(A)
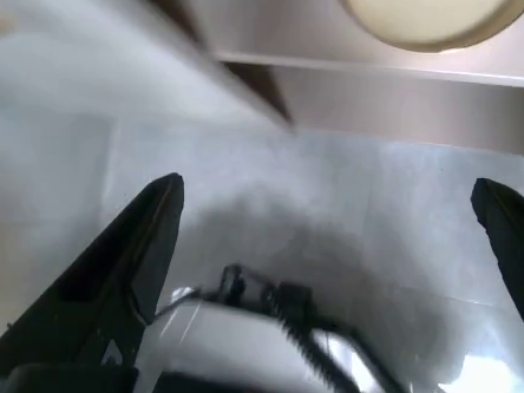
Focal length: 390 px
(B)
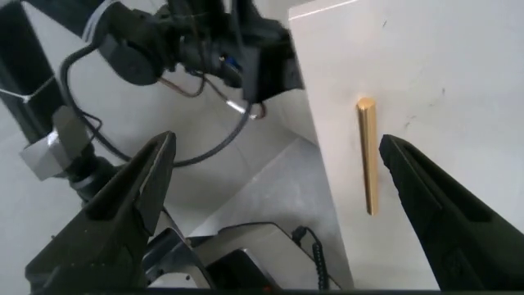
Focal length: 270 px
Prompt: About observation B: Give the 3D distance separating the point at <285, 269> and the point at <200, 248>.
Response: 24.5 cm.

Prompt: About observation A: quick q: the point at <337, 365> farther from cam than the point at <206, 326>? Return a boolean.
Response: False

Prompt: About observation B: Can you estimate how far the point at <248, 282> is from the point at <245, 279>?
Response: 1.3 cm.

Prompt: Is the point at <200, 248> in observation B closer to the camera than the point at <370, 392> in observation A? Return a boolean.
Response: False

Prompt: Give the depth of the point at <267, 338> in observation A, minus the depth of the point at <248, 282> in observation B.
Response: -13.0 cm.

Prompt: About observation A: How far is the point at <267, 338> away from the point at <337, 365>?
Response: 10.1 cm.

